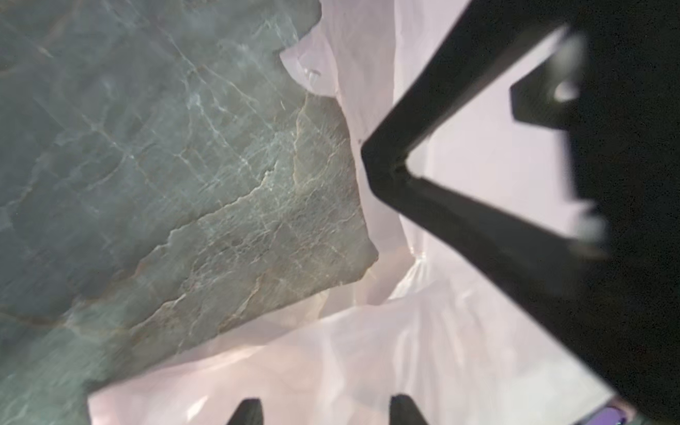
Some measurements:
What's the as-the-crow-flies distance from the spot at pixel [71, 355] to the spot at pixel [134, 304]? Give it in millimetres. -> 26 mm
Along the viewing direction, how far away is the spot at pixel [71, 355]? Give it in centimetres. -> 12.1 cm
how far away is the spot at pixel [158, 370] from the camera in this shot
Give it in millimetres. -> 136 mm
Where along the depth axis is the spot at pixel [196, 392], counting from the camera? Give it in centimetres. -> 14.3 cm
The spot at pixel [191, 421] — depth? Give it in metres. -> 0.141 m
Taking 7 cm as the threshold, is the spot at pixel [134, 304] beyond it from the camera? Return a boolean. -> true
